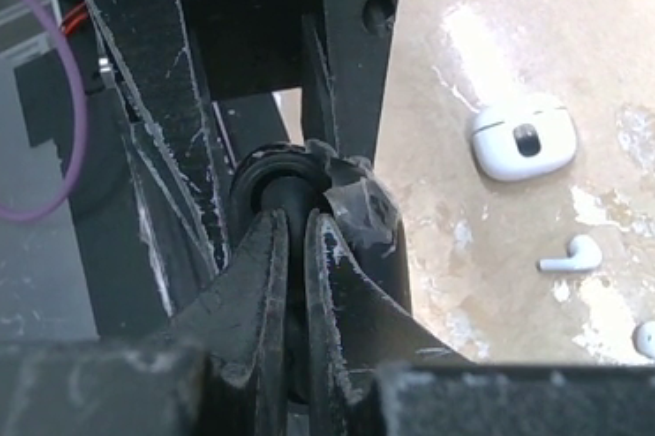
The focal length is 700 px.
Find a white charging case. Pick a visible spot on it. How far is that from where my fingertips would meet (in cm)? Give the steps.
Where the fingertips would meet: pixel (298, 226), depth ~ 14.9 cm
White charging case: pixel (525, 136), depth ~ 37.3 cm
Ahead = object depth - fingertip depth = 37.3 - 14.9 = 22.4 cm
Right of the fingertips ~ 12.0 cm
Down from the fingertips ~ -2.1 cm
Straight-line distance = sqrt(ahead**2 + right**2 + down**2) = sqrt(22.4**2 + 12.0**2 + (-2.1)**2) = 25.5 cm
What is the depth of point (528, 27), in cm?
41.7
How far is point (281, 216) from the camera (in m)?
0.139
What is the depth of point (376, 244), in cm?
14.2
